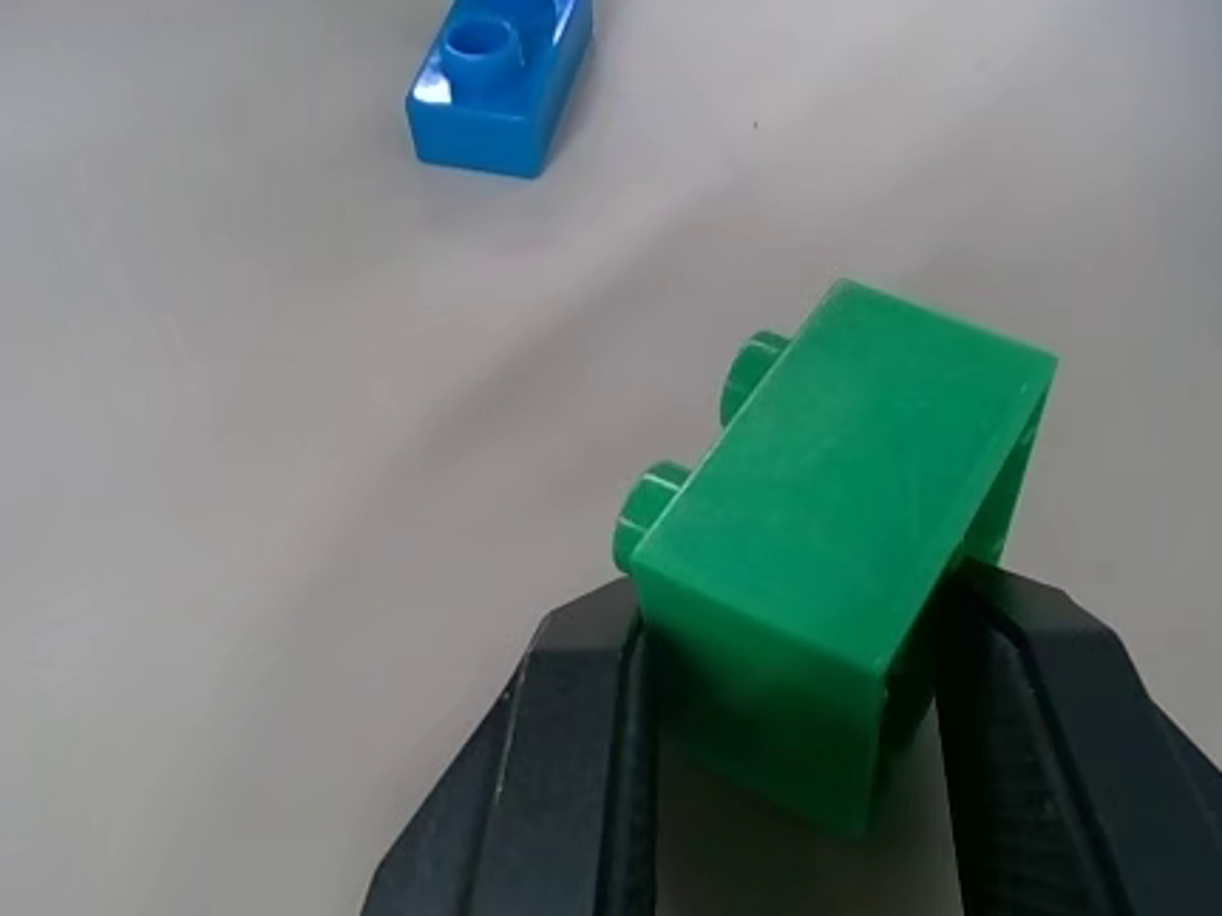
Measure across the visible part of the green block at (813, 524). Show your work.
True span ≈ 4.2 cm
Edges: (700, 758), (920, 307)
Span in the image = √((920 − 700)² + (758 − 307)²) = 502 px
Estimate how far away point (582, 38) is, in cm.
15.3
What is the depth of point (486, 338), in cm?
12.9
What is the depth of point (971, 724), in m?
0.086
